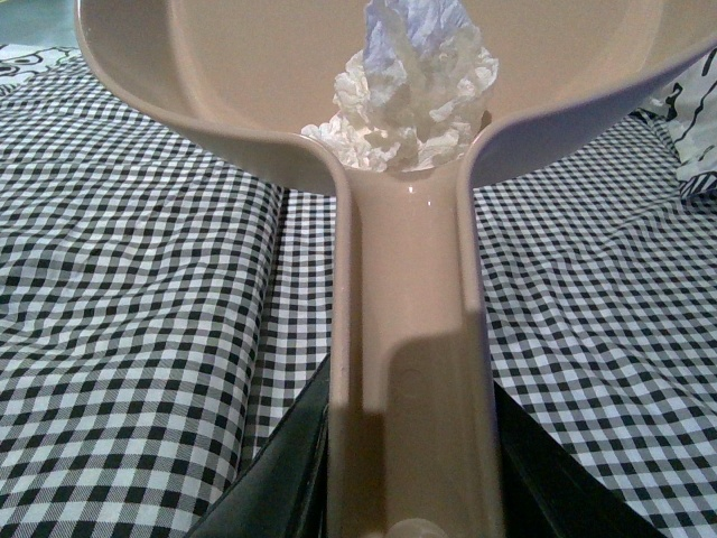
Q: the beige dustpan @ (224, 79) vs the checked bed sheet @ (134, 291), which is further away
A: the checked bed sheet
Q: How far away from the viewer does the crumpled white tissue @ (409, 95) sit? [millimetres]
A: About 119 mm from the camera.
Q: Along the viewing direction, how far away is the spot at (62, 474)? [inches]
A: I'd say 11.0 in.
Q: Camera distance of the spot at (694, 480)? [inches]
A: Around 14.3 in.
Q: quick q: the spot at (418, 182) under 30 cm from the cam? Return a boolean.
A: true
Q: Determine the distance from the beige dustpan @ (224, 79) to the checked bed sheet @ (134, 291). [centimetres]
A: The distance is about 31.6 cm.
